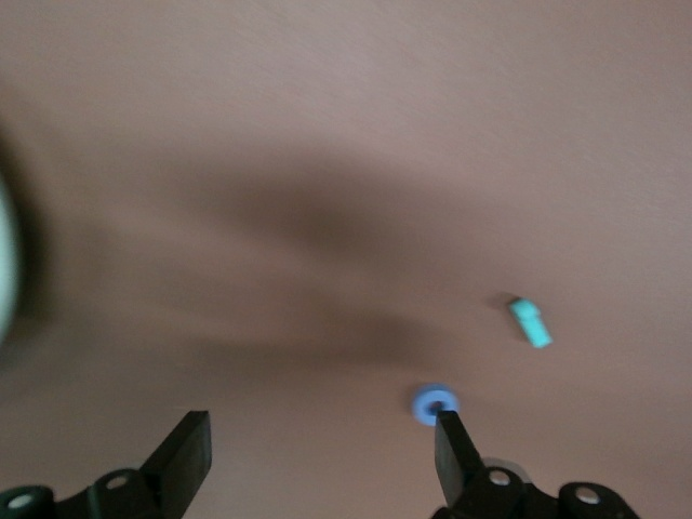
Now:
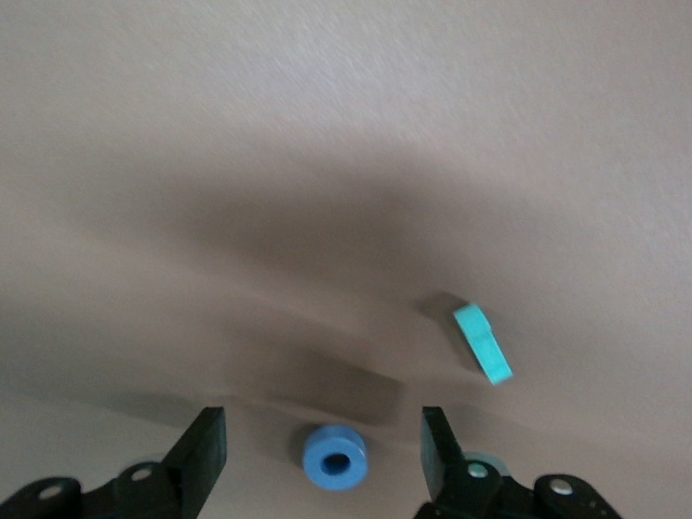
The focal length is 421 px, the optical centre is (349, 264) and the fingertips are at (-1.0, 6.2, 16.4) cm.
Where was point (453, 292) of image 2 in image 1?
[510, 291]
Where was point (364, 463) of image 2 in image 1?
[457, 406]
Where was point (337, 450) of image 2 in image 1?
[437, 399]
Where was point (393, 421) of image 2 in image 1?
[471, 378]
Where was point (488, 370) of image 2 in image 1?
[533, 339]
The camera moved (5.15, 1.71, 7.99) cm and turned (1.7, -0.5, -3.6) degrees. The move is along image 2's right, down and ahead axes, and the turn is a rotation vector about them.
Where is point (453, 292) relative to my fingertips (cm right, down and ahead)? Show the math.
In image 1: (510, 291)
Lens distortion: small
Without the rotation = (510, 291) rotated by (-1.7, 0.5, 3.6) degrees = (512, 314)
Shift in x = 512 - 453 = 59 px
Pixels from centre = 512 - 349 = 163 px
Depth = (focal length * move right - pixels from centre * move ahead) / shift = (421 * 5.15 - 163 * 7.99) / 59 = (2168.15 - 1302.37) / 59 = 865.78 / 59 = 14.7 cm
Right of the camera = (x - centre x) * depth / focal length = (453 - 349) * 14.7 / 421 = 3.6 cm
Down from the camera = (y - centre y) * depth / focal length = (292 - 264) * 14.7 / 421 = 1.0 cm
Offset = (right, down, depth) - fingertips = (3.6, 1.0, 14.7) - (-1.0, 6.2, 16.4) = (4.6, -5.2, -1.7) cm
Would the fingertips close on that exact spot? no
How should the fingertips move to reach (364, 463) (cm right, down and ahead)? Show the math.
In image 1: (457, 406)
Lens distortion: small
Without the rotation = (457, 406) rotated by (-1.7, 0.5, 3.6) degrees = (452, 427)
Shift in x = 452 - 364 = 88 px
Pixels from centre = 452 - 349 = 103 px
Depth = (focal length * move right - pixels from centre * move ahead) / shift = (421 * 5.15 - 103 * 7.99) / 88 = (2168.15 - 822.97) / 88 = 1345.18 / 88 = 15.3 cm
Right of the camera = (x - centre x) * depth / focal length = (364 - 349) * 15.3 / 421 = 0.5 cm
Down from the camera = (y - centre y) * depth / focal length = (463 - 264) * 15.3 / 421 = 7.2 cm
Offset = (right, down, depth) - fingertips = (0.5, 7.2, 15.3) - (-1.0, 6.2, 16.4) = (1.5, 1.0, -1.1) cm
Would the fingertips close on that exact spot? maybe
